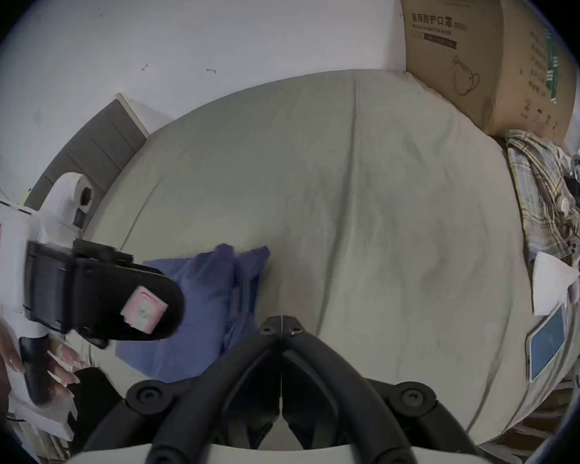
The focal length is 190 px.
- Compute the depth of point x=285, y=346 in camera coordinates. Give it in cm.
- 7.5 cm.
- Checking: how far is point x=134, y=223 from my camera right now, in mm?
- 380 mm.
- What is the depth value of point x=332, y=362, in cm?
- 6.1 cm.
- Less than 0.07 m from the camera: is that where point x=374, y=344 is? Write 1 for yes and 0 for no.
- 0
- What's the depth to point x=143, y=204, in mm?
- 410 mm.
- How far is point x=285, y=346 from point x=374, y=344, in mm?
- 137 mm.
